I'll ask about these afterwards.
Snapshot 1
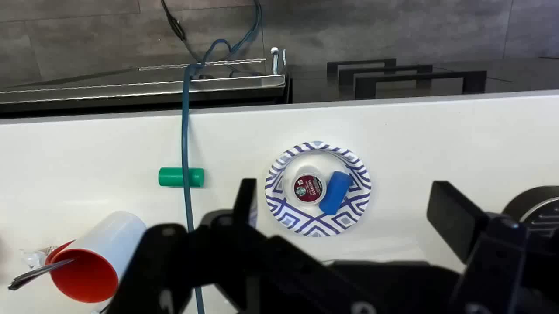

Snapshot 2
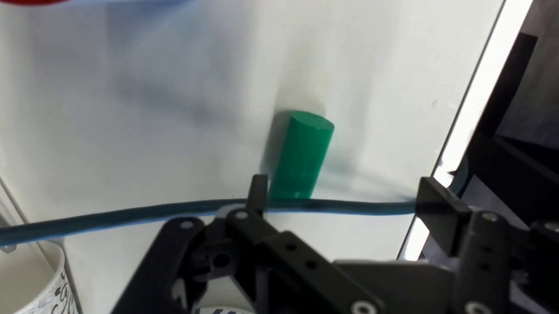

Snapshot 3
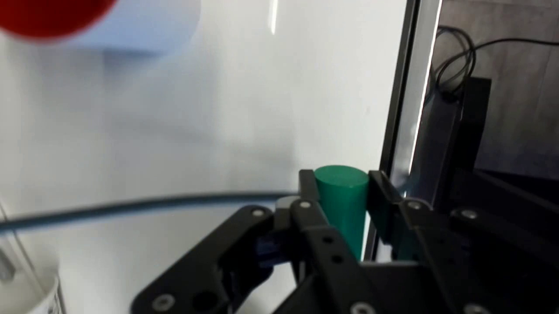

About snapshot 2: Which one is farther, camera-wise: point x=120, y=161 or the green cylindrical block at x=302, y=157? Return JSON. {"estimate": "point x=120, y=161"}
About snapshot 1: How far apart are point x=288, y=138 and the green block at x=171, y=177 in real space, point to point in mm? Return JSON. {"estimate_mm": 181}
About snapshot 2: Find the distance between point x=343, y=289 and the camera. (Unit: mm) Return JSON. {"estimate_mm": 75}
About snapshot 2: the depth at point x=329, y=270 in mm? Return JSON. {"estimate_mm": 84}
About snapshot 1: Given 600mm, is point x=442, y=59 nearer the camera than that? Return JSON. {"estimate": false}
